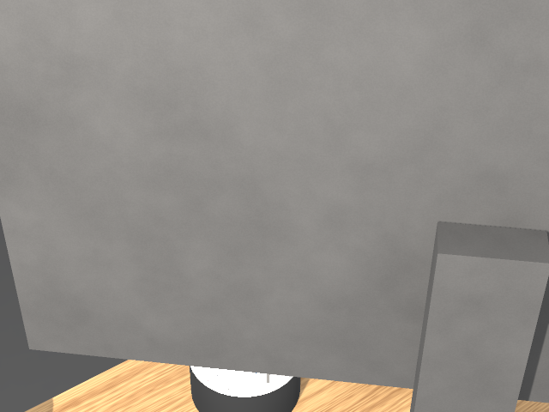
Between the surface at [188, 76] and the surface at [75, 355], what's the distance? Answer in cm. Return JSON.
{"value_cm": 123.0}
The surface at [248, 396] is how far from the camera? Answer in cm. Return JSON.
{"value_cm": 70.1}
Say the depth of the surface at [75, 355]. Answer in cm. Return JSON.
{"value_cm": 160.2}
Need the closer of the surface at [220, 384] and the surface at [188, 76] to the camera. Return JSON.
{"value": "surface at [188, 76]"}
Does the surface at [13, 293] lie farther from the camera than the surface at [273, 406]? Return JSON.
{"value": true}
From where this photo was taken, how far away is the surface at [287, 402]? Answer in cm. Return JSON.
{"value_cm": 72.8}
